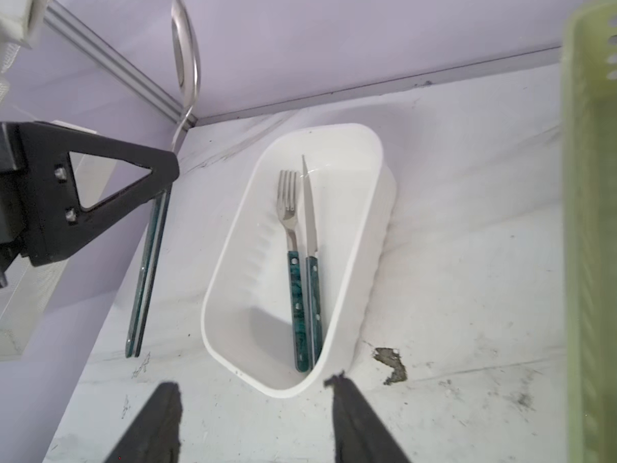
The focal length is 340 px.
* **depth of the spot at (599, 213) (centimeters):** 27.3
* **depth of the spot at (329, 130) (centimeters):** 36.4
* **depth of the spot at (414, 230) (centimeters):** 34.5
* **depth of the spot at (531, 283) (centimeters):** 28.3
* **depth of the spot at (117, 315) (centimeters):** 58.4
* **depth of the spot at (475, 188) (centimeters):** 32.9
